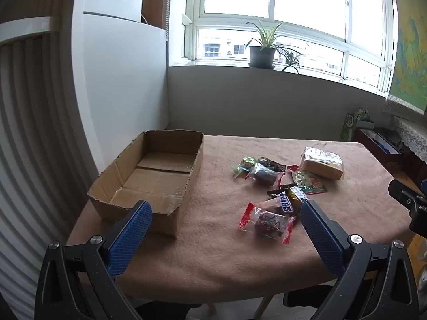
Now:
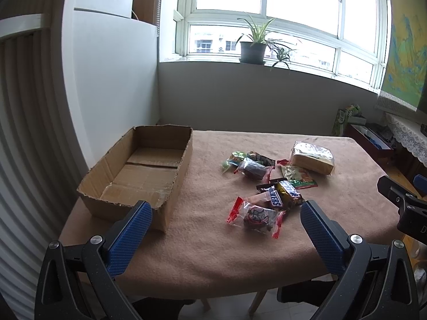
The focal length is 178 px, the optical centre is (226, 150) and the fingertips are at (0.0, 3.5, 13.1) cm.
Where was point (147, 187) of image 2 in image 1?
[158, 192]
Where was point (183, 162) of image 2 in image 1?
[195, 167]
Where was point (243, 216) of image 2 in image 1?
[255, 222]
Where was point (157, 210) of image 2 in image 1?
[169, 216]
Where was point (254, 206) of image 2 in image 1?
[265, 212]
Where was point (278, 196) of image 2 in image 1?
[289, 202]
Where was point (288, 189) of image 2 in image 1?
[299, 194]
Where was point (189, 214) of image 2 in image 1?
[200, 219]
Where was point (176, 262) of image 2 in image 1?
[187, 266]
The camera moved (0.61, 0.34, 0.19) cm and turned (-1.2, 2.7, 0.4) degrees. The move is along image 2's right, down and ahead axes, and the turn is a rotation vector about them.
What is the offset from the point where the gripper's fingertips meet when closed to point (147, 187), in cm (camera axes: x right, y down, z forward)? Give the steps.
In image 1: (158, 192)
Lens distortion: small
With the camera's turn undone = (158, 192) rotated by (1.2, -2.7, -0.4) degrees = (149, 189)
Disparity in x = 149 − 147 = 2 px, too small to triangulate
Depth ≈ 31.6 cm
Right of the camera ≈ -15.4 cm
Down from the camera ≈ 7.3 cm
Offset = (right, down, depth) − fingertips = (-15.4, 7.3, 31.6) − (0.0, 3.5, 13.1) = (-15.4, 3.8, 18.5) cm
Between the fingers? no
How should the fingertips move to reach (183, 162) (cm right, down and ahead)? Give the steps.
In image 1: (195, 167)
Lens distortion: small
With the camera's turn undone = (195, 167) rotated by (1.2, -2.7, -0.4) degrees = (186, 164)
Disparity in x = 186 − 183 = 3 px, too small to triangulate
Depth ≈ 32.6 cm
Right of the camera ≈ -8.0 cm
Down from the camera ≈ 2.4 cm
Offset = (right, down, depth) − fingertips = (-8.0, 2.4, 32.6) − (0.0, 3.5, 13.1) = (-8.0, -1.1, 19.5) cm
Between the fingers? no
